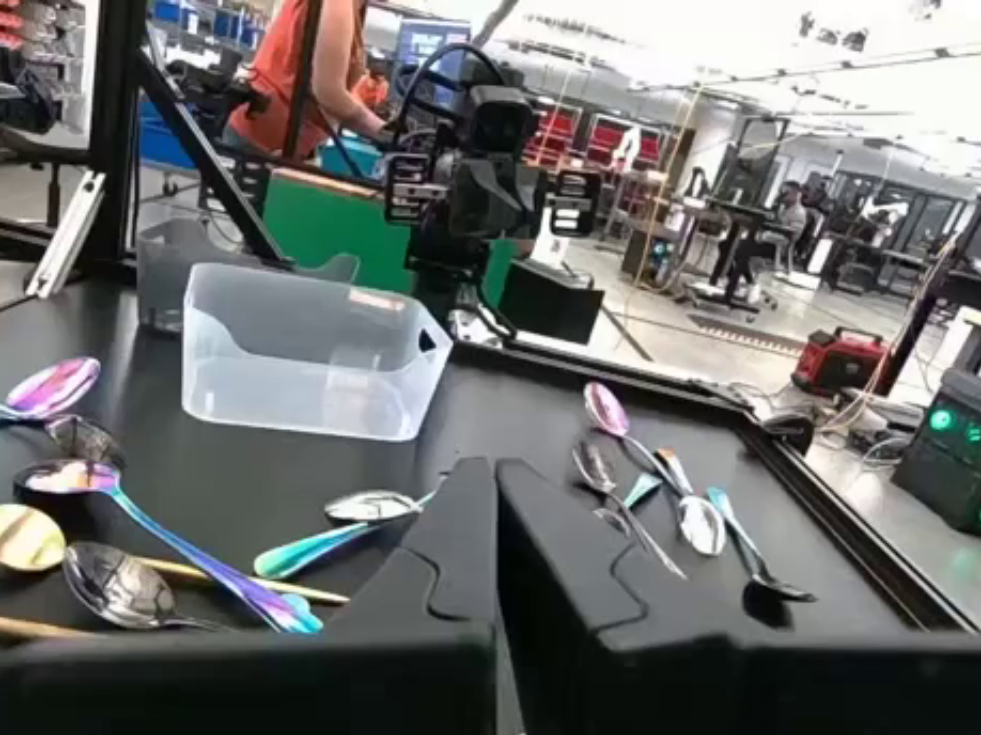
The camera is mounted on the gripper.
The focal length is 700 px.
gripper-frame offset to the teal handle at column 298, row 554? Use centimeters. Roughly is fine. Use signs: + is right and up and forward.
[-7, -15, 21]
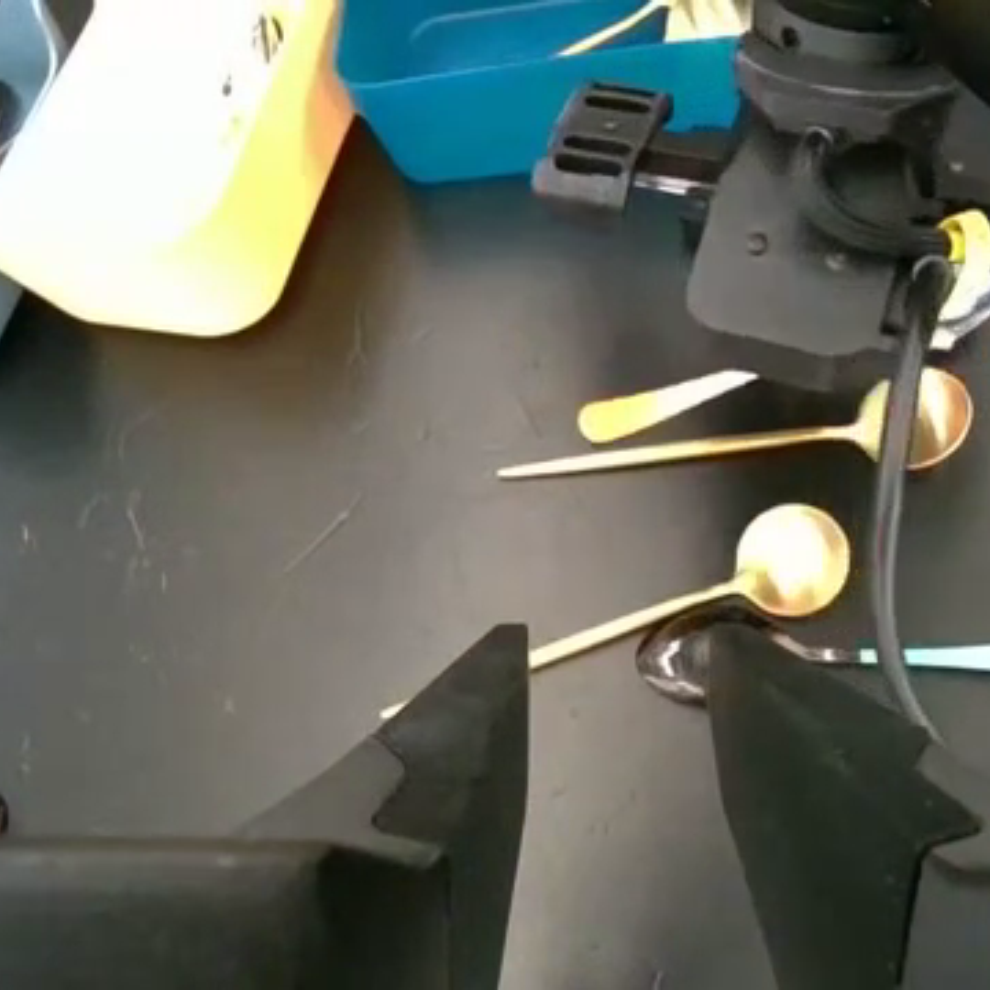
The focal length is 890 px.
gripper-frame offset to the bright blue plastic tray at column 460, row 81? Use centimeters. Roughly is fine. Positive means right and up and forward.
[-4, 9, 30]
